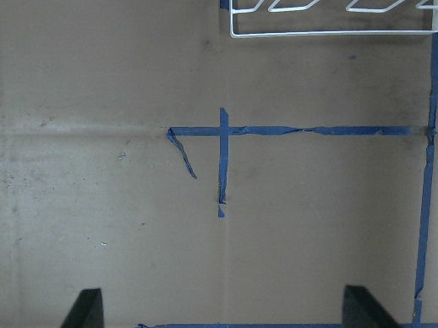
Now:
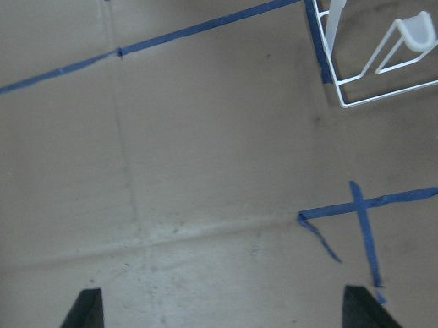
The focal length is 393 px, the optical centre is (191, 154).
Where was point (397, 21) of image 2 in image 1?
out of view
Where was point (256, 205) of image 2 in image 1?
[131, 114]
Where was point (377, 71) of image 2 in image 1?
[269, 9]
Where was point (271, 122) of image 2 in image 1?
[161, 33]
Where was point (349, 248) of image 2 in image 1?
[206, 168]
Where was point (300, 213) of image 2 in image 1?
[170, 128]
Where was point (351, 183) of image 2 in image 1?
[221, 109]
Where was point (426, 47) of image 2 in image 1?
out of view
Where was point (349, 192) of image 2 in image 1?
[218, 117]
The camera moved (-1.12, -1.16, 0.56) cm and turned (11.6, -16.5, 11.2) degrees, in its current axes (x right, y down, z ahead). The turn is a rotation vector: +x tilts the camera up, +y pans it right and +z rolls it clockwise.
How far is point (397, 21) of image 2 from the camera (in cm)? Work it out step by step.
Match in image 1: out of view, so can't triangulate
Depth ≈ 26.1 cm
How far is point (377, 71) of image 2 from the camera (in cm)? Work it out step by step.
Match in image 1: (269, 9)
Lens distortion: small
Corrected for the turn = (269, 9) rotated by (-11.6, 16.5, -11.2) degrees = (364, 61)
Disparity in x = 364 - 377 = -13 px
Pixels from centre = 364 - 191 = 173 px
Depth = (focal length × move right - pixels from centre × move ahead) / disparity = (393 × (-1.12) - 173 × 0.56) / (-13) = (-440.16 - 96.88) / (-13) = -537.04 / (-13) = 41.3 cm
